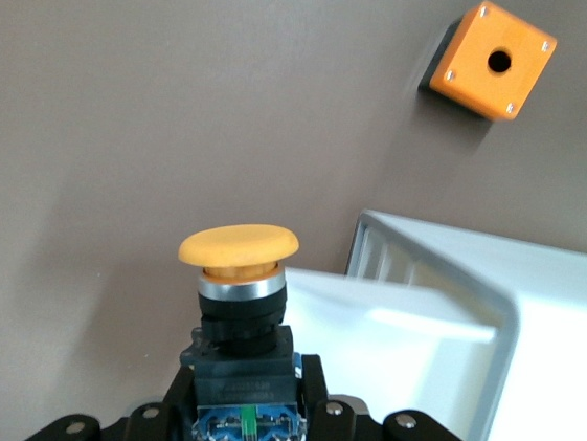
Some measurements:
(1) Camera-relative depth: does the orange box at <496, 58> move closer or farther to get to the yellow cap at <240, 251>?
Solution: Closer
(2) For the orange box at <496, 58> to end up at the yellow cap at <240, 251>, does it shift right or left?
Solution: Left
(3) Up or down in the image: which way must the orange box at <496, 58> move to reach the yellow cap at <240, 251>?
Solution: Down
